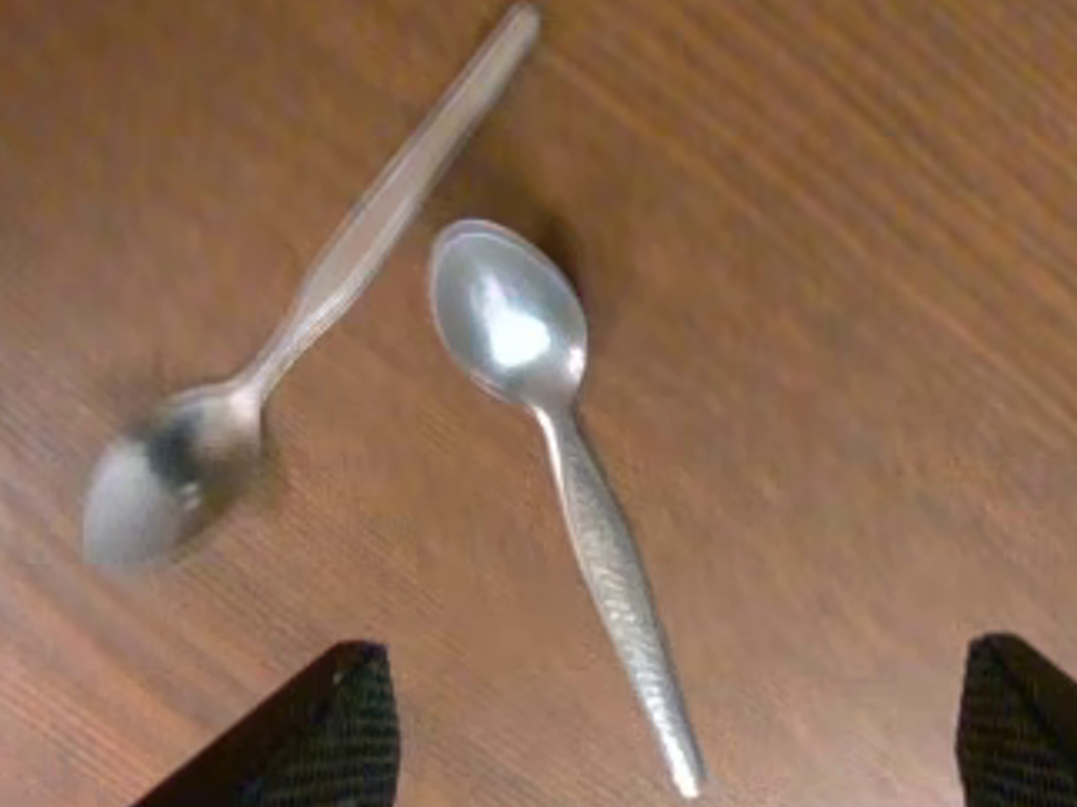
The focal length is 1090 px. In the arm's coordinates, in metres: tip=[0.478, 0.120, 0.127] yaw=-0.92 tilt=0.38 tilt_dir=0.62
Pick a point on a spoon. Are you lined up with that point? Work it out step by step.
Spoon: pixel (508, 315)
Spot straight below the gripper: (675, 422)
Error right in the picture ≈ -0.033 m
Error up in the picture ≈ 0.024 m
Picture right, in the arm's axes = (cos(yaw), sin(yaw)) = (cos(-0.92), sin(-0.92)) = (0.606, -0.796)
Picture up, in the arm's axes = (-sin(yaw), cos(yaw)) = (0.796, 0.606)
Move = error right × picture right + error up × picture up = -0.033 × (0.606, -0.796) + 0.024 × (0.796, 0.606) = (-0.001, 0.041) m
Target = tip + move = (0.478, 0.120) + (-0.001, 0.041) = (0.477, 0.161) m
Length of the move = √((-0.001)² + 0.041²) = 0.041 m
Lined up (within 0.02 m)? 0.041 ≥ 0.02, so no
